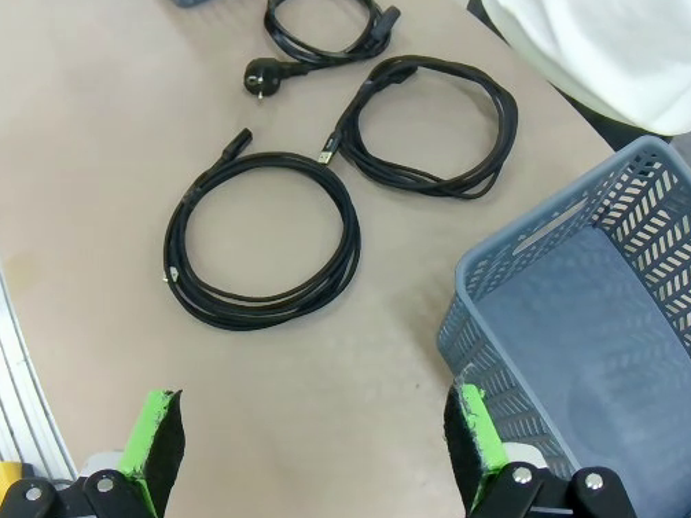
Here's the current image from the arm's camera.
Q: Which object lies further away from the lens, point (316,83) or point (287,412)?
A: point (316,83)
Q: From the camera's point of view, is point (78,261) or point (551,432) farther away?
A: point (78,261)
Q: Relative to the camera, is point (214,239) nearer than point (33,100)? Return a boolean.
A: True
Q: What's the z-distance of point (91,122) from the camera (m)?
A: 0.478
